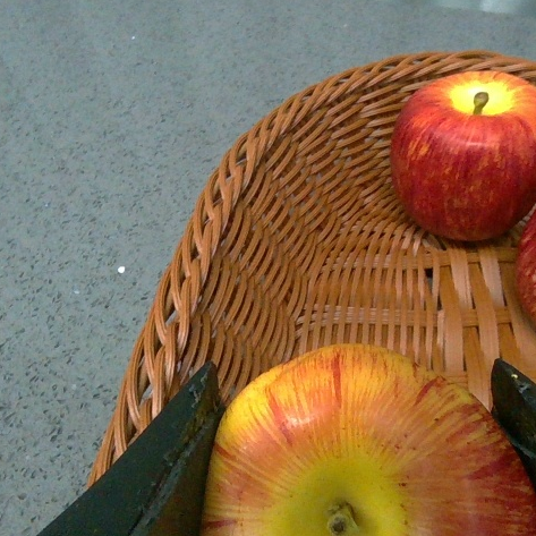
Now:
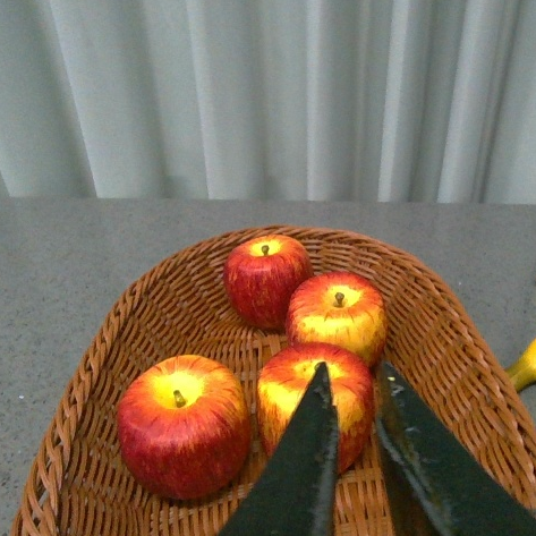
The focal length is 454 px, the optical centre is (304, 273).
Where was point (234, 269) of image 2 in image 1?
[423, 134]
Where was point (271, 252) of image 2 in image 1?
[494, 107]
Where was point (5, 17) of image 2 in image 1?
out of view
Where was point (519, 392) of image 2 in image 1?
out of view
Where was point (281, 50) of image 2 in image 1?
out of view
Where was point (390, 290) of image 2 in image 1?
out of view
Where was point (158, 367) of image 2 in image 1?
[308, 358]
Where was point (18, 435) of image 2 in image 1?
[72, 358]
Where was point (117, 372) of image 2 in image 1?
[217, 311]
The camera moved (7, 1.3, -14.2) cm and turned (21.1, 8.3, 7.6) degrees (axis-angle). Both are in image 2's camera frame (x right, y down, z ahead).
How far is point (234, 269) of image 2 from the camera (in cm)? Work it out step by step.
In image 1: (423, 134)
Lens distortion: small
Without the rotation = (423, 134) rotated by (-21.1, -8.3, -7.6) degrees = (343, 297)
Shift in x = 343 - 234 = 109 px
Pixels from centre = 343 - 304 = 39 px
Depth = (focal length * move right - pixels from centre * move ahead) / shift = (454 * 7 - 39 * (-14.2)) / 109 = (3178 - (-553.8)) / 109 = 3731.8 / 109 = 34.2 cm
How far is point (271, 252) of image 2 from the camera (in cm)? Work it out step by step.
In image 1: (494, 107)
Lens distortion: small
Without the rotation = (494, 107) rotated by (-21.1, -8.3, -7.6) degrees = (400, 267)
Shift in x = 400 - 271 = 129 px
Pixels from centre = 400 - 304 = 96 px
Depth = (focal length * move right - pixels from centre * move ahead) / shift = (454 * 7 - 96 * (-14.2)) / 129 = (3178 - (-1363.2)) / 129 = 4541.2 / 129 = 35.2 cm
